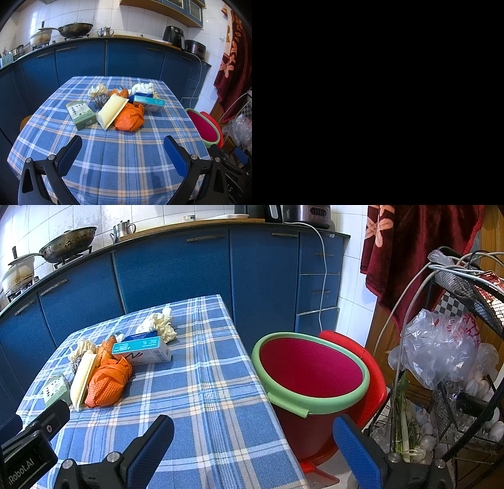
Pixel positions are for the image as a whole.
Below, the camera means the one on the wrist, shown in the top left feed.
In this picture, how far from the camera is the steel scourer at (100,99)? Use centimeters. 26.7 cm.
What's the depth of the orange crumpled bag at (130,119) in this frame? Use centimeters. 21.2 cm.
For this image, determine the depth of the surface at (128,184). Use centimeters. 12.9 cm.
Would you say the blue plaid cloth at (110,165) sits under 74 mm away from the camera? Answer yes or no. No.
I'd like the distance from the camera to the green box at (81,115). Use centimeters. 22.2 cm.
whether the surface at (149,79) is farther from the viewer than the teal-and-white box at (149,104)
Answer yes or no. Yes.
